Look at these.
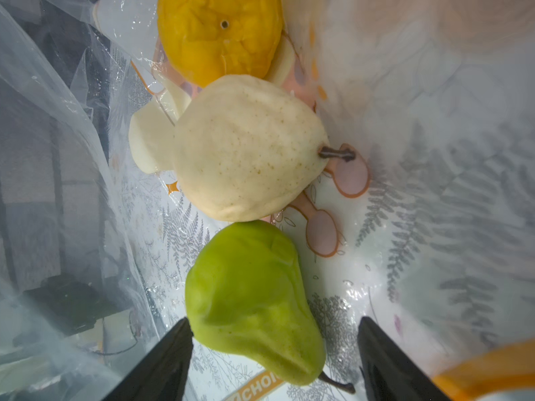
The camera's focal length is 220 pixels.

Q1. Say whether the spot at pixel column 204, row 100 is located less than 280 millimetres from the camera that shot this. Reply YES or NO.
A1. YES

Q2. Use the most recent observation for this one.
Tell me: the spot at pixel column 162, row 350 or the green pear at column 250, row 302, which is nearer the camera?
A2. the spot at pixel column 162, row 350

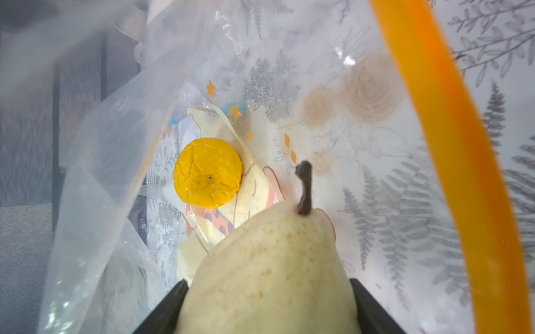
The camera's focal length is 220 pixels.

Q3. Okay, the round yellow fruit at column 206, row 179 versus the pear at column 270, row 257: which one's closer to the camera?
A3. the pear

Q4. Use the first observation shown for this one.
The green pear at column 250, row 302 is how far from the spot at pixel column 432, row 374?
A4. 85 millimetres

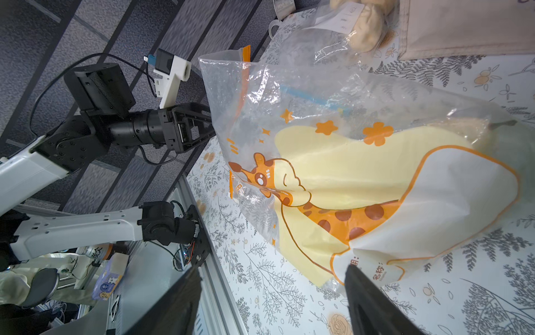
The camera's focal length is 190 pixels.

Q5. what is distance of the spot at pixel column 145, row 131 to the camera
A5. 327 millimetres

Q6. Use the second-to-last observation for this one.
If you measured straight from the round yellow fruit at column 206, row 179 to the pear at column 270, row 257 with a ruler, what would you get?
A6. 172 millimetres

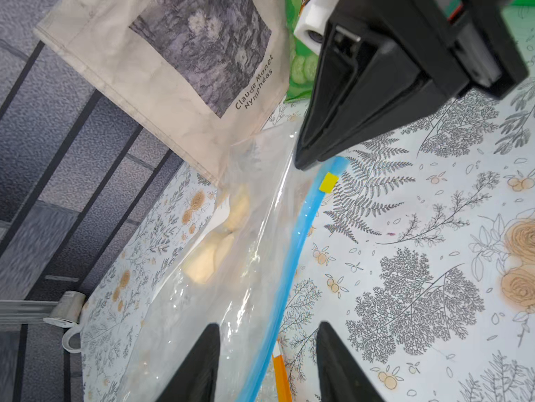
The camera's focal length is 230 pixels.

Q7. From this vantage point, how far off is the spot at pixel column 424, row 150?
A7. 283 millimetres

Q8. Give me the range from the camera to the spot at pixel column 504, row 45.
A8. 90 millimetres

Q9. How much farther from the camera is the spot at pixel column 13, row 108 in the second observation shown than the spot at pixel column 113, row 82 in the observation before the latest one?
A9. 193 millimetres

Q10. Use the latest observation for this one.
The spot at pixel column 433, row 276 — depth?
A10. 240 millimetres

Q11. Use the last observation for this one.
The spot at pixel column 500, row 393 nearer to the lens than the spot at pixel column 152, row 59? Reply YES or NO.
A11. YES

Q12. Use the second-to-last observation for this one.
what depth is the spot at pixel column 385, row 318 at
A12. 63 millimetres

